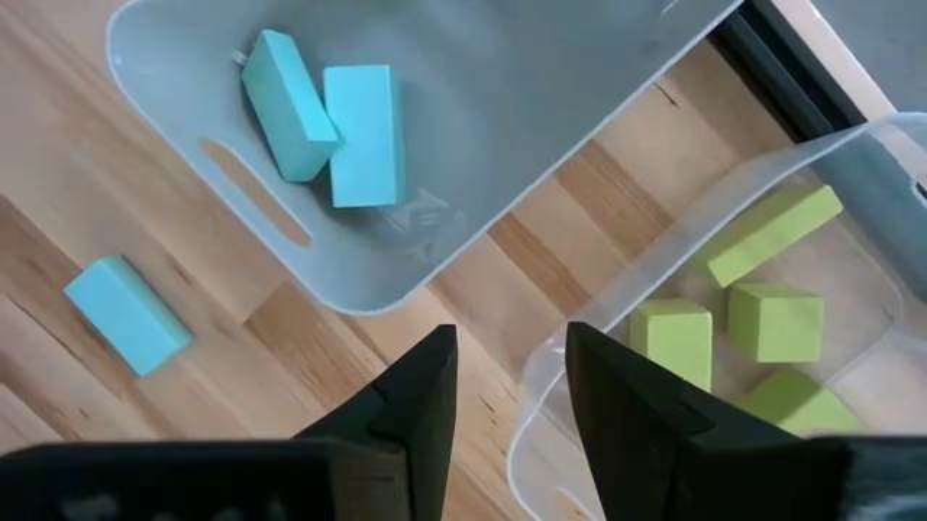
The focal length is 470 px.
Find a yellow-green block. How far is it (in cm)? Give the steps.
Pixel: (797, 209)
Edges: (705, 268), (829, 187)
Apparent size = √((829 − 705)² + (268 − 187)²) = 148 px
Physical size ≈ 6.2 cm
Depth = focal length × physical size / apparent size = 470 × 6.2 / 148 = 19.7 cm
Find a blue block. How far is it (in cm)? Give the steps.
Pixel: (118, 301)
Edges: (87, 268), (168, 358)
Apparent size = √((168 − 87)² + (358 − 268)²) = 121 px
Physical size ≈ 6.2 cm
Depth = focal length × physical size / apparent size = 470 × 6.2 / 121 = 24.1 cm
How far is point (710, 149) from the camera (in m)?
0.233
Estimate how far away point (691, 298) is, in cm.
24.4
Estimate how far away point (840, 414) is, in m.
0.215
